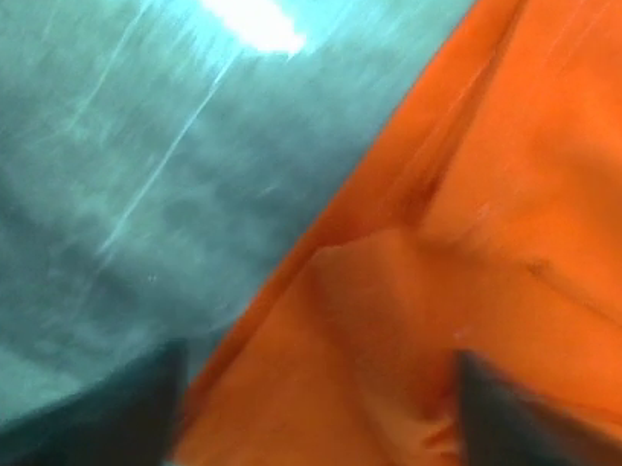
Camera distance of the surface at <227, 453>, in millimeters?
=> 169 millimeters
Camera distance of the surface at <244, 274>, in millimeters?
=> 161 millimeters
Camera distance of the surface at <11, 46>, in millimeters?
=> 147 millimeters
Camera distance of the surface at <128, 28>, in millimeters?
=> 148 millimeters
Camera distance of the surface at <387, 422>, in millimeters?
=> 166 millimeters
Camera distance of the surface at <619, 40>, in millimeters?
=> 153 millimeters
